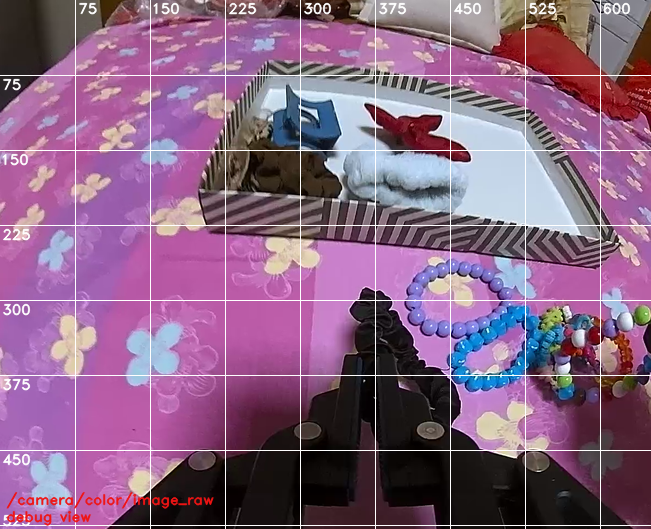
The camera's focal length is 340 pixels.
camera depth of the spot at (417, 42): 53.2 cm
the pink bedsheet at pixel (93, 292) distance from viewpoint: 18.8 cm
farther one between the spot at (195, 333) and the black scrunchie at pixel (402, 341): the spot at (195, 333)
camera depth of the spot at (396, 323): 13.8 cm
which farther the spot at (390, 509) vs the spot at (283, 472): the spot at (390, 509)
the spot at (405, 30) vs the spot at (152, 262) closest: the spot at (152, 262)
